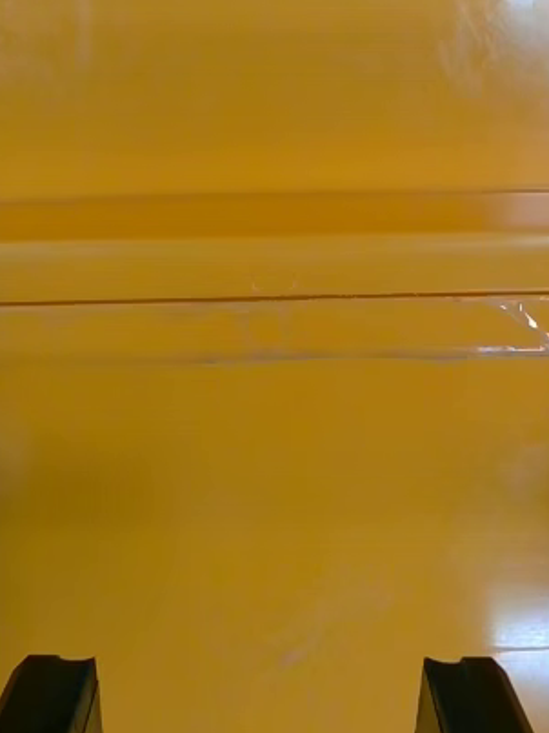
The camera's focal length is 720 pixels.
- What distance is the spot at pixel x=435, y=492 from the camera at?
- 0.265m.
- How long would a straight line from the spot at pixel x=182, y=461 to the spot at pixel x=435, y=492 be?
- 0.092m.
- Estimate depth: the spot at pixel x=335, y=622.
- 0.281m.
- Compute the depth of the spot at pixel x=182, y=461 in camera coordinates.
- 0.259m.
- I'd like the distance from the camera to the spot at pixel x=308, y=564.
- 0.273m.
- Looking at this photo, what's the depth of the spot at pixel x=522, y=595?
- 0.279m.
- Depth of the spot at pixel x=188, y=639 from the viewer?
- 0.282m.
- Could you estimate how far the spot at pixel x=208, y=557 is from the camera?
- 0.271m.
